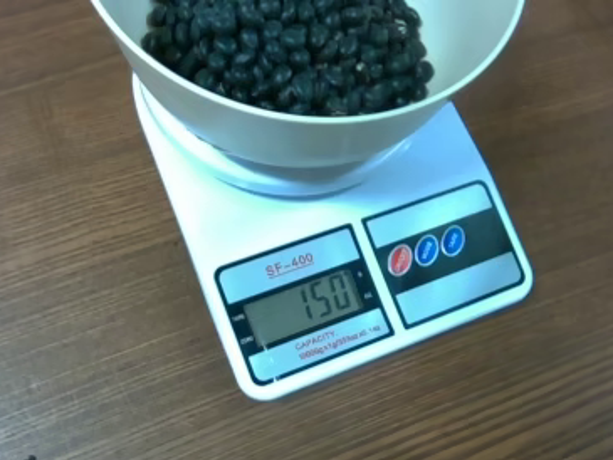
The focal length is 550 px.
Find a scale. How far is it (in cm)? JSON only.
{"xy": [358, 257], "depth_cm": 25.3}
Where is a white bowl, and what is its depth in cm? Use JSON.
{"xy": [279, 140], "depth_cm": 18.6}
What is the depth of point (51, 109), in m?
0.277
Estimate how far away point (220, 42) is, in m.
0.223
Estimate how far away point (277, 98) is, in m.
0.223
